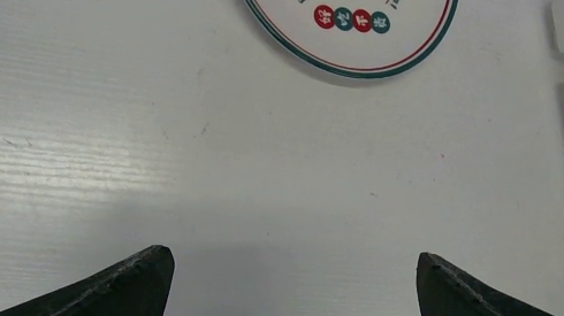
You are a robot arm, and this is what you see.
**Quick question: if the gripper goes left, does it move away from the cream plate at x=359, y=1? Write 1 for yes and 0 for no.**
1

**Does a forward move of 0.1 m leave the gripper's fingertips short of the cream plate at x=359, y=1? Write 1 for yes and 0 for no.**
1

